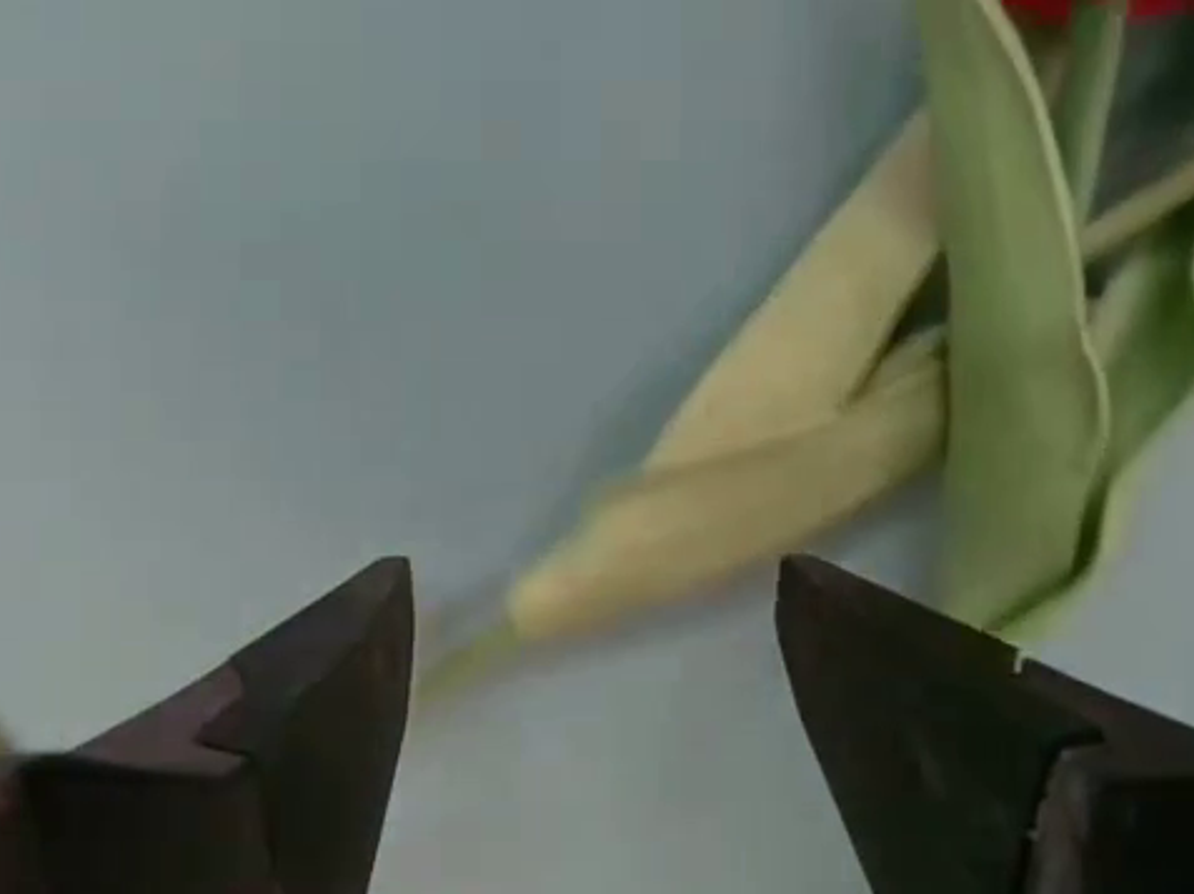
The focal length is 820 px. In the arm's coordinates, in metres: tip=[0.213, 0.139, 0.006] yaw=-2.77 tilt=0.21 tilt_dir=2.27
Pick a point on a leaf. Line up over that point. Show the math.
Leaf: at (1025, 454)
Where the gripper would land: (606, 550)
Offset right in the image ≈ 0.053 m
Offset up in the image ≈ 0.017 m
Image right, in the arm's axes = (cos(yaw), sin(yaw)) = (cos(-2.77), sin(-2.77)) = (-0.932, -0.363)
Image up, in the arm's axes = (-sin(yaw), cos(yaw)) = (0.363, -0.932)
Move = offset right × image right + offset up × image up = 0.053 × (-0.932, -0.363) + 0.017 × (0.363, -0.932) = (-0.043, -0.035) m
New position = tip + move = (0.213, 0.139) + (-0.043, -0.035) = (0.170, 0.104) m
Distance to move = √((-0.043)² + (-0.035)²) = 0.055 m
Lined up to begin with (within 0.02 m)? 0.055 ≥ 0.02, so no
